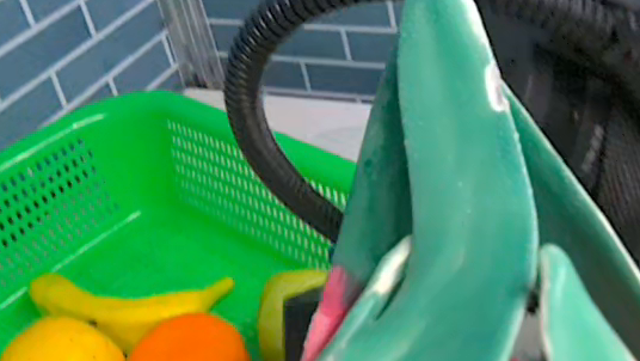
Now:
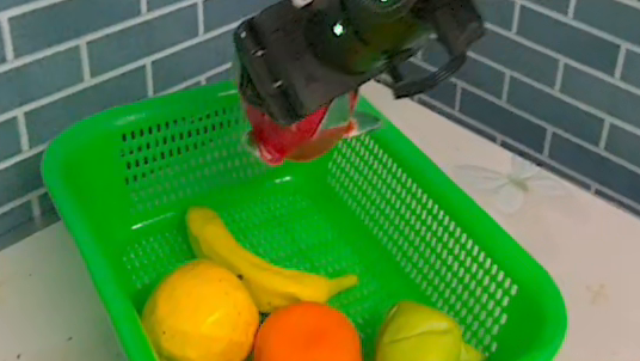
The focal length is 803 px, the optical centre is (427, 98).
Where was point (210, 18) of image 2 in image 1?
[4, 81]
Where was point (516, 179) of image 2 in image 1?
hidden
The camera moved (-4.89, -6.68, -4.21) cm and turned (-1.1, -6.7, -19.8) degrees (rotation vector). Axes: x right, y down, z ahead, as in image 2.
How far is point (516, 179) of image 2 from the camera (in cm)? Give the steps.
In image 1: hidden, so can't triangulate
Depth by eye ≈ 81.5 cm
